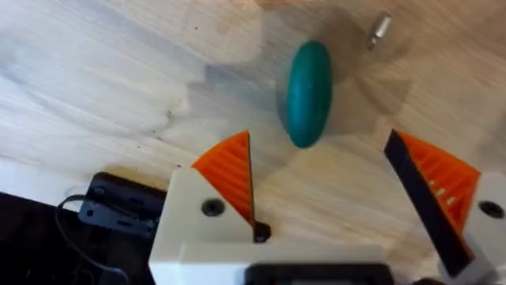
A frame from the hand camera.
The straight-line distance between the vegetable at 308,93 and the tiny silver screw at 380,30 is 7.4cm.
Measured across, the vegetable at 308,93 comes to 3.2cm.
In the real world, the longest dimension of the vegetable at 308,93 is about 8.5cm.
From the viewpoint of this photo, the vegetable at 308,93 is 21.2cm away.
